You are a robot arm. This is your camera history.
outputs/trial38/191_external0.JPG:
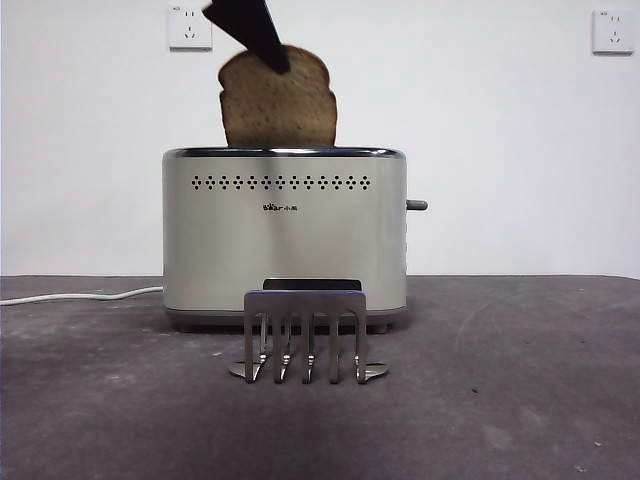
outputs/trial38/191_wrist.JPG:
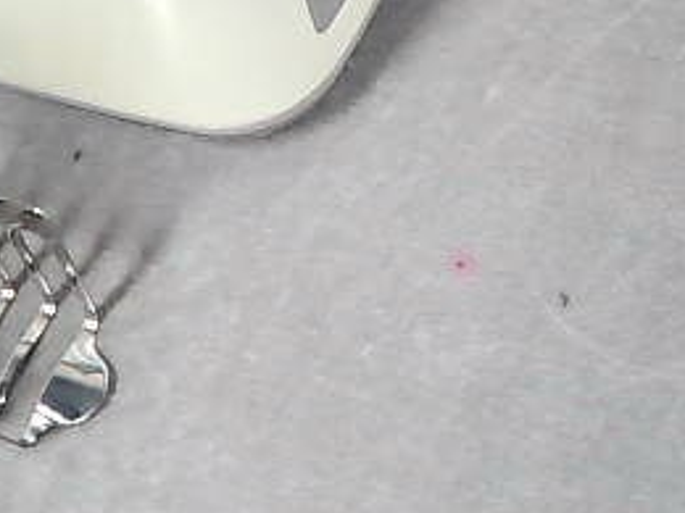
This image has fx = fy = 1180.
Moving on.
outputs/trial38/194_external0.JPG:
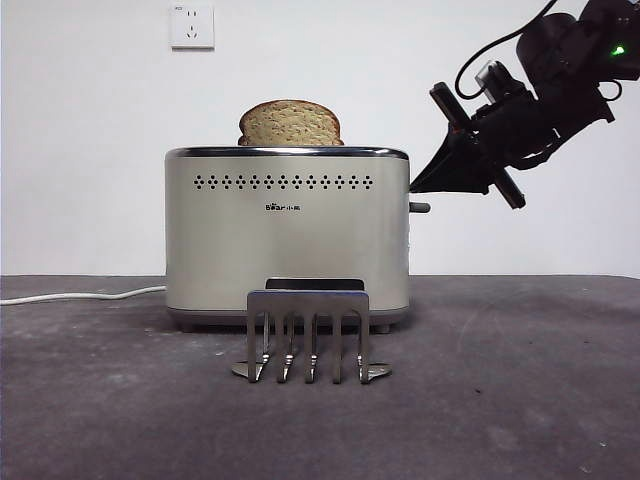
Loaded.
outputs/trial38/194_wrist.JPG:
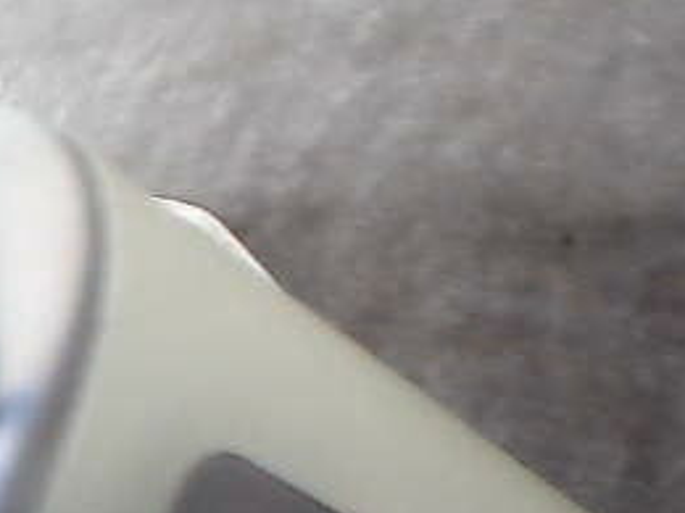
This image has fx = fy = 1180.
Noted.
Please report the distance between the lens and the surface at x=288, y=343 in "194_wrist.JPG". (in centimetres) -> 15.9 cm
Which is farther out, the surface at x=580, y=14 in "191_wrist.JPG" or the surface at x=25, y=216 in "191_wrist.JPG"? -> the surface at x=580, y=14 in "191_wrist.JPG"
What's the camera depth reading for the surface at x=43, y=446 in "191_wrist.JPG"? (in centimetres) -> 40.6 cm
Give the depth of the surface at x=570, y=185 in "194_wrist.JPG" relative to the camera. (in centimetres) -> 32.8 cm
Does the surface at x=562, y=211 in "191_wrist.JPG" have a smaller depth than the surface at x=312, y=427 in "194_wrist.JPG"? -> nope
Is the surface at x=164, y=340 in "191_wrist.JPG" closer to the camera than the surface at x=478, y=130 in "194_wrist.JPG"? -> nope
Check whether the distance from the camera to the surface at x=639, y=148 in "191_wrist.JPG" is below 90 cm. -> yep
